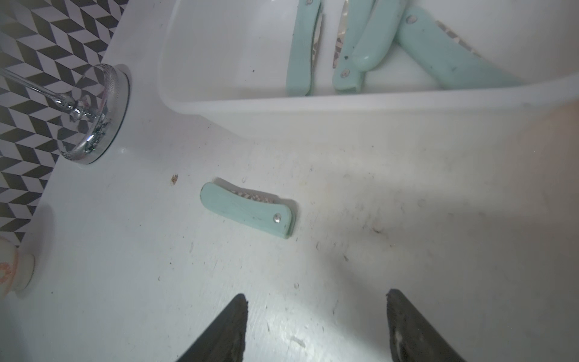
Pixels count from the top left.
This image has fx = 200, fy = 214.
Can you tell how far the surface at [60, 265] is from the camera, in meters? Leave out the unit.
0.265
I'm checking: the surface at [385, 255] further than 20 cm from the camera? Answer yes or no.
no
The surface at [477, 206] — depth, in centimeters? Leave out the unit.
10.6
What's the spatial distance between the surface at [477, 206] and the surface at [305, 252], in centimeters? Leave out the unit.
10.0
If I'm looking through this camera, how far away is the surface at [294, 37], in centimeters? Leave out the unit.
18.4
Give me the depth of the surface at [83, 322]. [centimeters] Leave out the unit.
22.2
